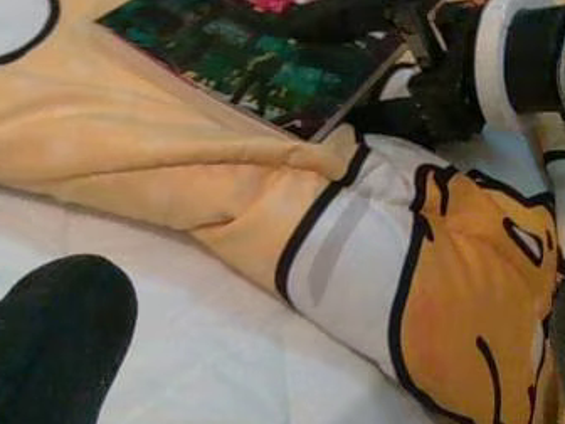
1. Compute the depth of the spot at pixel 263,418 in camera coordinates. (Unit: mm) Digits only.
295
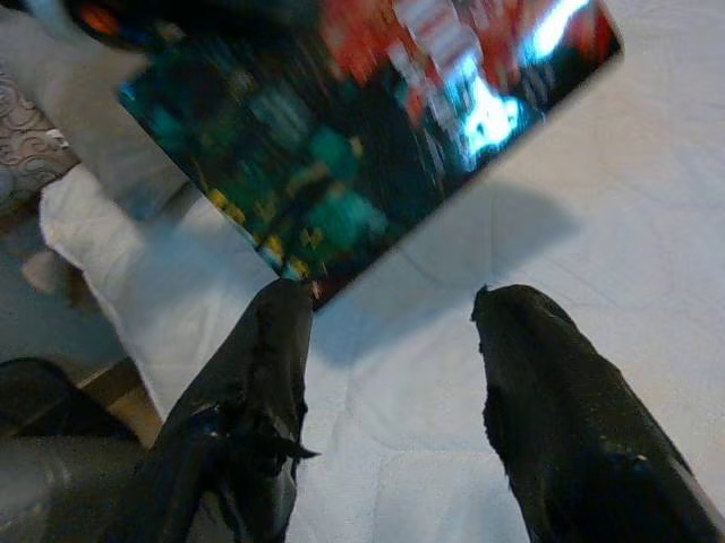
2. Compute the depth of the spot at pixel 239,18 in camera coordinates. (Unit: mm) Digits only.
204
